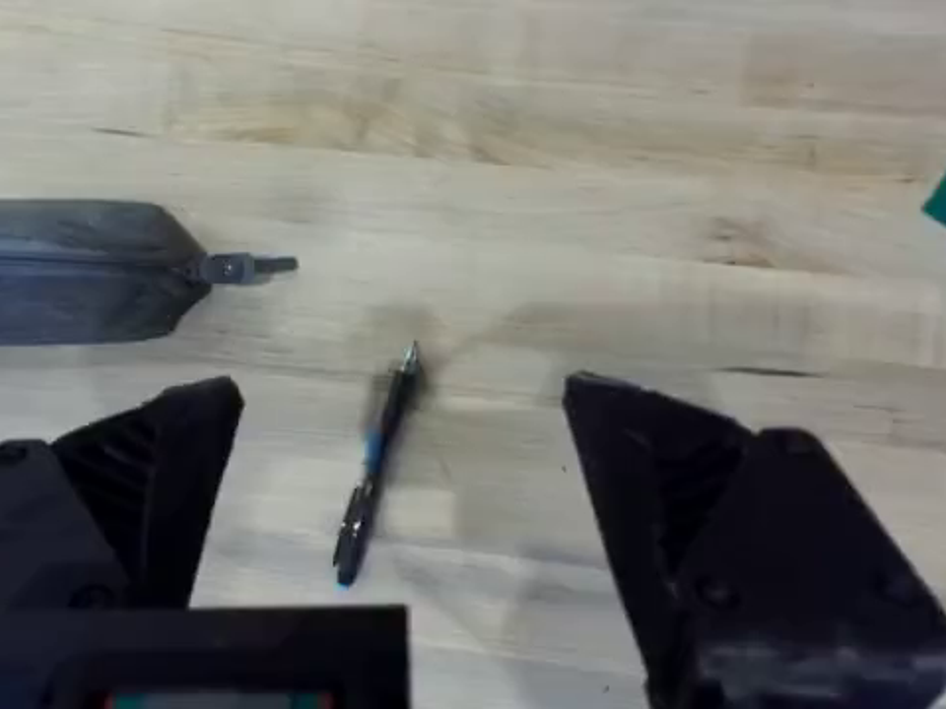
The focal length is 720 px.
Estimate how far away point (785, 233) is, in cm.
40.3
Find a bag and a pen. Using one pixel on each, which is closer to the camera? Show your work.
Bag: pixel (4, 272), depth ≈ 35.8 cm
Pen: pixel (363, 501), depth ≈ 41.3 cm
Depths: 35.8 < 41.3
Answer: bag
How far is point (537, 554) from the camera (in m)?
0.412
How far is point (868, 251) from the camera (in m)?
0.399
